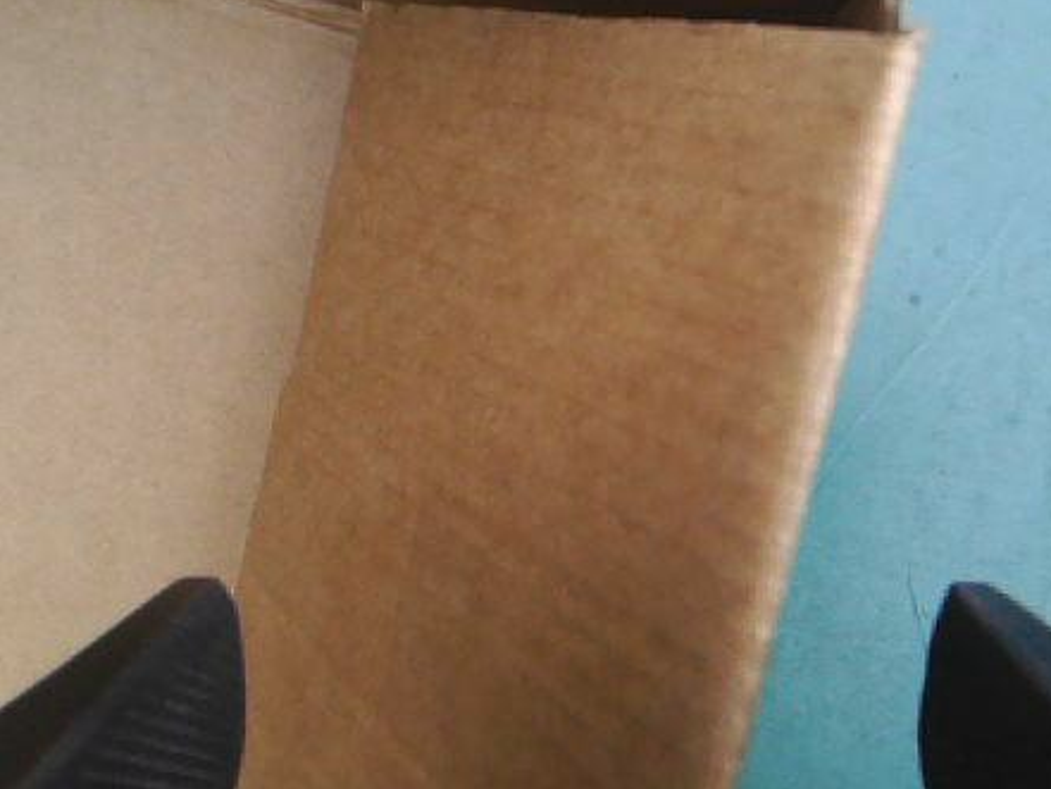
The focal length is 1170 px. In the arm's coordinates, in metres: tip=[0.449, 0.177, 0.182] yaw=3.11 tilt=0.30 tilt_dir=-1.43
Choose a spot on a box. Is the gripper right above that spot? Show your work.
Box: at (356, 230)
Going straight down, the gripper lands at: (580, 664)
Offset right in the picture ≈ -0.039 m
Offset up in the picture ≈ 0.047 m
Picture right, in the arm's axes = (cos(yaw), sin(yaw)) = (cos(3.11), sin(3.11)) = (-1.000, 0.032)
Picture up, in the arm's axes = (-sin(yaw), cos(yaw)) = (-0.032, -1.000)
Move = offset right × picture right + offset up × picture up = -0.039 × (-1.000, 0.032) + 0.047 × (-0.032, -1.000) = (0.037, -0.048) m
Goal = tip + move = (0.449, 0.177) + (0.037, -0.048) = (0.486, 0.129) m
Length of the move = √(0.037² + (-0.048)²) = 0.061 m
Lined up (within 0.02 m)? 0.061 ≥ 0.02, so no
